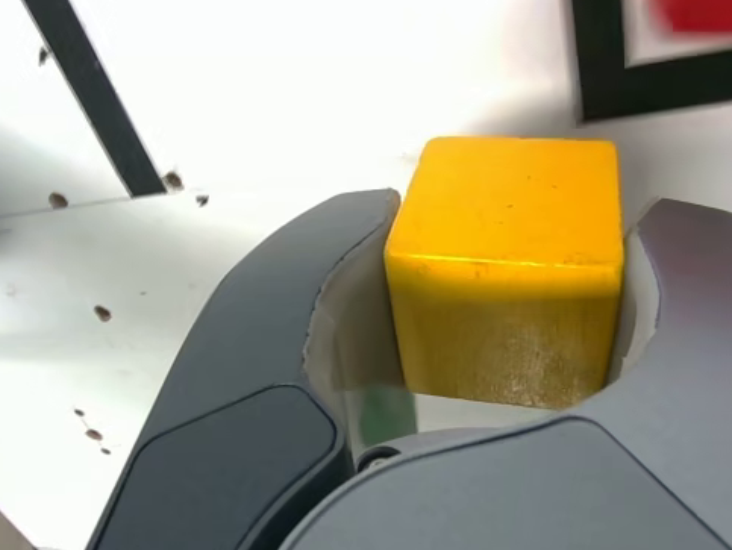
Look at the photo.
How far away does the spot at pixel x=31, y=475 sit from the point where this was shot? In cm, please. approx. 45.0 cm
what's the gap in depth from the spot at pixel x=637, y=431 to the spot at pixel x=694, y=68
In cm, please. approx. 11.4 cm
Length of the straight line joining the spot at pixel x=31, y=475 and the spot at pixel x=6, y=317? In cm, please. approx. 16.9 cm
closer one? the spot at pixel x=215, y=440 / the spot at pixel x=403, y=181 the spot at pixel x=215, y=440
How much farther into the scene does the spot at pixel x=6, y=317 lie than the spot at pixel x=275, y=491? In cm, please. approx. 27.7 cm
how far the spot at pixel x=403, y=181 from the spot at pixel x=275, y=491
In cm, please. approx. 17.2 cm
